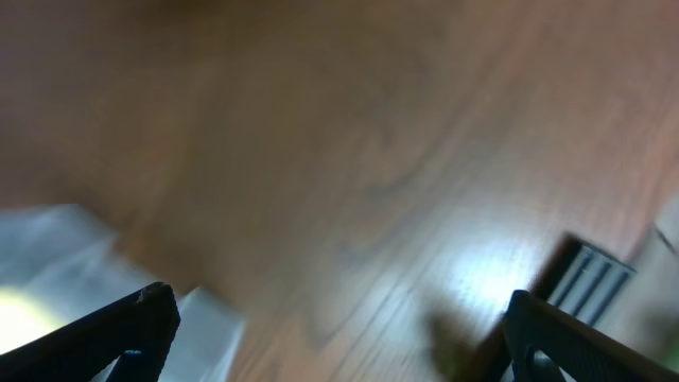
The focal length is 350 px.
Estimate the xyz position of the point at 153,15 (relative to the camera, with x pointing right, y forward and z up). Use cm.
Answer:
(-18.0, 33.5, 17.1)

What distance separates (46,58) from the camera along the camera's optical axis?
34.5cm

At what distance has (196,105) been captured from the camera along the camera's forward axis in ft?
1.139

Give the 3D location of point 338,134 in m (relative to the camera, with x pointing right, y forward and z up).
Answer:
(0.003, 0.345, 0.055)

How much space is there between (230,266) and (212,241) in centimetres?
3.4

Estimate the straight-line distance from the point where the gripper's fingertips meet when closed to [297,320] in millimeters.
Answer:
304

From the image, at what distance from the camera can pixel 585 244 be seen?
13.30 inches

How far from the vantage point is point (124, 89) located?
0.347 metres

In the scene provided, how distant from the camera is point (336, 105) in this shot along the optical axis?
341 millimetres

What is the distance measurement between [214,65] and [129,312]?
12.35 inches

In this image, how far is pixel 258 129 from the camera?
13.69 inches

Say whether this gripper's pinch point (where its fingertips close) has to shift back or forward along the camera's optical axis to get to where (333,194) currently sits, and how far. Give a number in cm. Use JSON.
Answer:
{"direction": "forward", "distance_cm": 25.9}

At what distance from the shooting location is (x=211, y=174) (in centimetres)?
35.7

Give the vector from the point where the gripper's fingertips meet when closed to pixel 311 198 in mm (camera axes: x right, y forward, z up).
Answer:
(-26, 261, 25)

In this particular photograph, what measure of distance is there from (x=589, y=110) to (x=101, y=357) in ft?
1.339

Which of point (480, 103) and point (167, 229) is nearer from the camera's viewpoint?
point (480, 103)

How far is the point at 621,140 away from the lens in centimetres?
33.3

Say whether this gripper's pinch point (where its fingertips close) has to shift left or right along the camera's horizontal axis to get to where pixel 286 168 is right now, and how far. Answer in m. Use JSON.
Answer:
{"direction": "left", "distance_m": 0.050}

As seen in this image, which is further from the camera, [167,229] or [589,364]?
[167,229]

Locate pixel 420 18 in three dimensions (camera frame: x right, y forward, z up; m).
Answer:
(0.080, 0.325, 0.163)

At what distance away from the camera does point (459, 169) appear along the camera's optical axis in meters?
0.344

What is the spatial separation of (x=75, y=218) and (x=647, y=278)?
60.5 centimetres

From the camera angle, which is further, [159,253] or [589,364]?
[159,253]

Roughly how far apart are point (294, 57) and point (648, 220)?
38.9cm

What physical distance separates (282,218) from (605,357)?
12.48 inches
